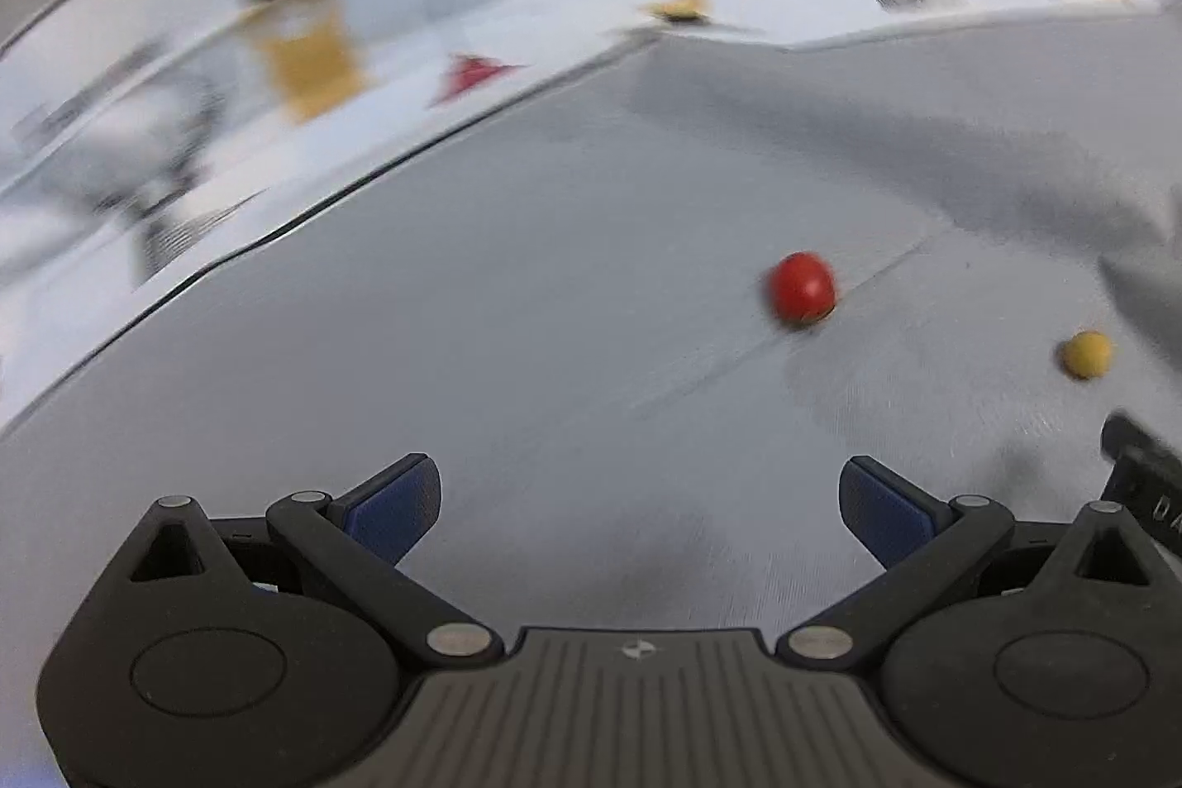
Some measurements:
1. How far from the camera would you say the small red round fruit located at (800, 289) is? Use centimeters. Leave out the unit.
27.8
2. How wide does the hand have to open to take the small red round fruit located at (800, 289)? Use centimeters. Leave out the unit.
3.5
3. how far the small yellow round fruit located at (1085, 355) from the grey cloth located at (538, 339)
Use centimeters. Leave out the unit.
27.5
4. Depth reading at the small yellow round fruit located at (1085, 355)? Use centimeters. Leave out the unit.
25.5
